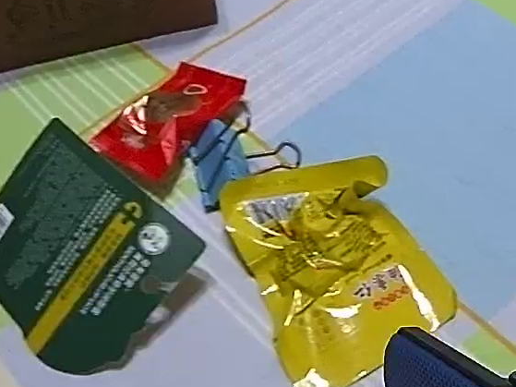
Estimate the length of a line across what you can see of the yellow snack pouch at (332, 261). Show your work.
Real size ≈ 7.2 cm
Edge pixels: (263, 299), (401, 224)
Apparent size = √((401 - 263)² + (299 - 224)²) = 157 px
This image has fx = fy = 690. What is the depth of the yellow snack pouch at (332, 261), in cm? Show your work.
Depth = focal length · real size / apparent size = 690 · 7.2 / 157 = 31.6 cm
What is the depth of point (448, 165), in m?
0.323
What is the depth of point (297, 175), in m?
0.317
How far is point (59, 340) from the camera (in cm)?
30.8
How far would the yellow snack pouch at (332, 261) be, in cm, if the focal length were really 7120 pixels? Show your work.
Depth = focal length · real size / apparent size = 7120 · 7.2 / 157 = 326.5 cm
